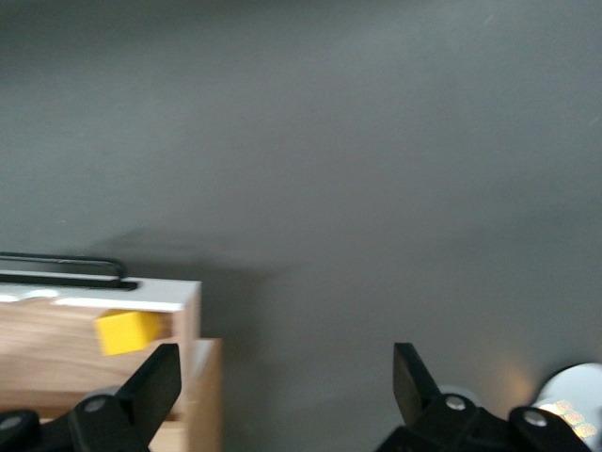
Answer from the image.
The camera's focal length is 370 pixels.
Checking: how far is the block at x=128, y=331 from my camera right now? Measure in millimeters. 433 mm.
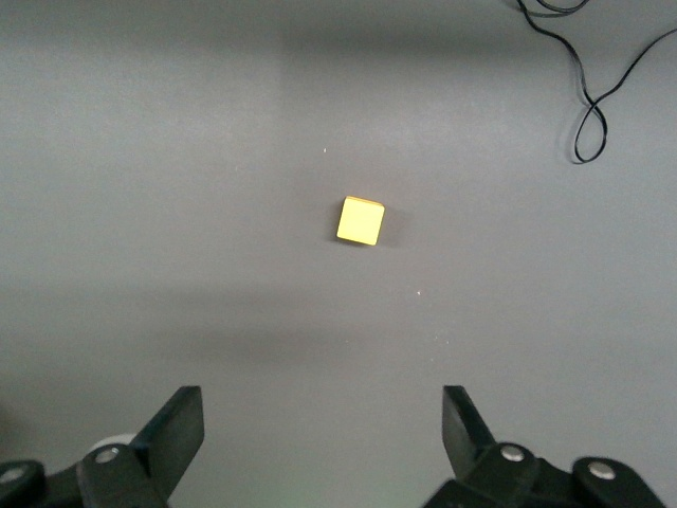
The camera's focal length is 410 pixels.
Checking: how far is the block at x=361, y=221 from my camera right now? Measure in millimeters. 515 mm.
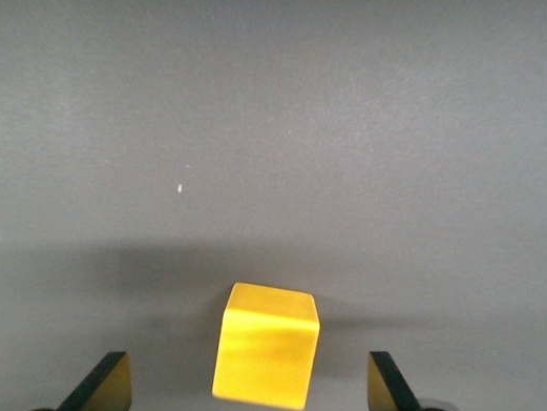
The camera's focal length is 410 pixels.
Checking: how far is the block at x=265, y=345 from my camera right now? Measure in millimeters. 199 mm.
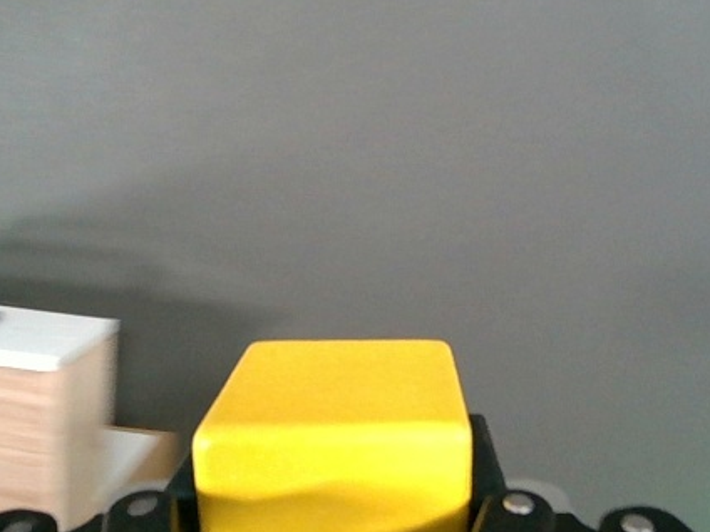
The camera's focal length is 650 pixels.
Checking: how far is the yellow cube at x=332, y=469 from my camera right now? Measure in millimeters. 114 mm.
